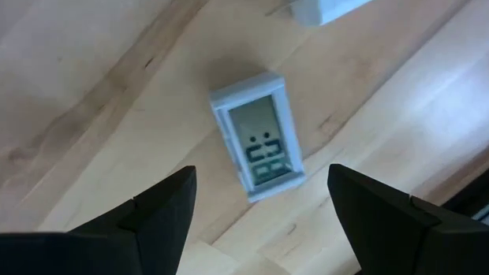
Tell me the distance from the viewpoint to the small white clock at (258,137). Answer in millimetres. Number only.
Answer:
128
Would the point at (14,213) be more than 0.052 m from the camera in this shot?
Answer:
Yes
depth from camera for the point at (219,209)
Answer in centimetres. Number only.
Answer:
15.7
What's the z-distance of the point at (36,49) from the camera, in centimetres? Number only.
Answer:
10.3
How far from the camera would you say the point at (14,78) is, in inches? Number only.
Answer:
4.2
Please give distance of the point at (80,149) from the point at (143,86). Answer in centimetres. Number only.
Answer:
4.4
